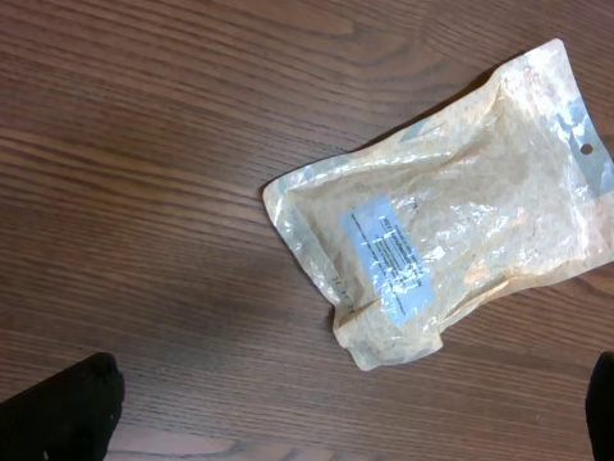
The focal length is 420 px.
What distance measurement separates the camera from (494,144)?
27.2cm

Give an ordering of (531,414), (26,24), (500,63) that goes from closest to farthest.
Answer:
(26,24) → (500,63) → (531,414)

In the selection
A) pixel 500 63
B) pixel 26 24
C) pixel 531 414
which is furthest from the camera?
pixel 531 414

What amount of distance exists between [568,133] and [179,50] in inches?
10.33

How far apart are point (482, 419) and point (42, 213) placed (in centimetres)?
32.8

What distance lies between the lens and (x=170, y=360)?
26.3 cm

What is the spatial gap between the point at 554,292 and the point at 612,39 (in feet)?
0.657

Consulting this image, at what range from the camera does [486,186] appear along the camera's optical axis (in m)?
0.262

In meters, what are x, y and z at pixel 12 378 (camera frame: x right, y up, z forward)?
(-0.172, -0.086, 0.249)

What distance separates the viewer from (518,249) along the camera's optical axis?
269 millimetres

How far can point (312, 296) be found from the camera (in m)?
0.276

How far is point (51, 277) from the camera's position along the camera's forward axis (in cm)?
24.9

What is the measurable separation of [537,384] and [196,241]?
276mm

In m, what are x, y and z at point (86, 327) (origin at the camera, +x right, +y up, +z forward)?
(-0.132, -0.058, 0.254)

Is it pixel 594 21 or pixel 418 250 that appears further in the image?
pixel 594 21

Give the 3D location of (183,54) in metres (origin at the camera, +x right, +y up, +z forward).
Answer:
(-0.074, 0.106, 0.254)

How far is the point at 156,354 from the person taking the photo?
0.262 meters

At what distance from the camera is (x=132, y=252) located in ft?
0.839

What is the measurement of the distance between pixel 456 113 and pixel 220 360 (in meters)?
0.220

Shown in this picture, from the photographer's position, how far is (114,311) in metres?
0.256

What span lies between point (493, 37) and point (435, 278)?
17.8 centimetres

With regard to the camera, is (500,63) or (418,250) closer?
(418,250)

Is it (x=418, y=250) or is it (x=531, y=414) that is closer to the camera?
(x=418, y=250)
